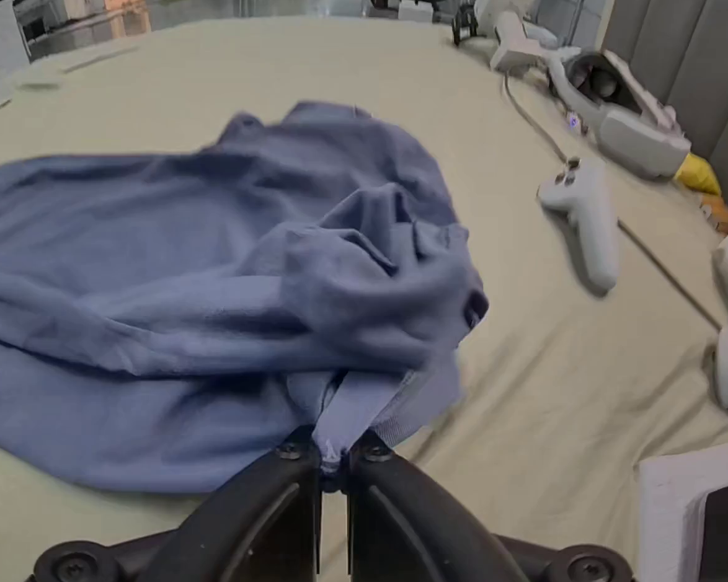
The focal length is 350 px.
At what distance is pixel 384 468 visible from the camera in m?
0.082

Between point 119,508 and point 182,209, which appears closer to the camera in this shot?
point 119,508

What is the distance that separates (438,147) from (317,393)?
279 mm

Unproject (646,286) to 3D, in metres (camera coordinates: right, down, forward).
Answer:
(0.245, -0.002, 0.243)

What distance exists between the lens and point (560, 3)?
2286 millimetres

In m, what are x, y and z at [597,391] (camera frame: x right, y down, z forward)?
(0.149, 0.064, 0.188)

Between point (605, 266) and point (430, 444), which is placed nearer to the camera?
point (430, 444)

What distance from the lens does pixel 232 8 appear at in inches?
112.33

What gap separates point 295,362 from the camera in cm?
12.9

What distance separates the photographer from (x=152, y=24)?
2.688 metres

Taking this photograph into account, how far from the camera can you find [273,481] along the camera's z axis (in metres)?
0.075

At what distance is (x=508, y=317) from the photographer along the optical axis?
8.45 inches

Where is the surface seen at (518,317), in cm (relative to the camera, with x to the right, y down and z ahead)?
(10.0, 1.7, 21.5)

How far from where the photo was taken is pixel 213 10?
2.844m

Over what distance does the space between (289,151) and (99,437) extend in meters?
0.226

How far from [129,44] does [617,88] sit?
1.028m

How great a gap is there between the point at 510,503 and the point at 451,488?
0.034 m

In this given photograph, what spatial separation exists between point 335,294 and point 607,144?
17.06 inches

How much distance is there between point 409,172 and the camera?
0.840 feet

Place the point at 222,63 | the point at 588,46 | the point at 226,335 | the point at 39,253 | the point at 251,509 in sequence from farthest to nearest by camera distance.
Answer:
1. the point at 588,46
2. the point at 222,63
3. the point at 39,253
4. the point at 226,335
5. the point at 251,509

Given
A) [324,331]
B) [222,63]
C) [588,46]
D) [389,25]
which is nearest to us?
[324,331]

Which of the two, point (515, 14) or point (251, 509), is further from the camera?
point (515, 14)

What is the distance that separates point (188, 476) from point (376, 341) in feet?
0.332
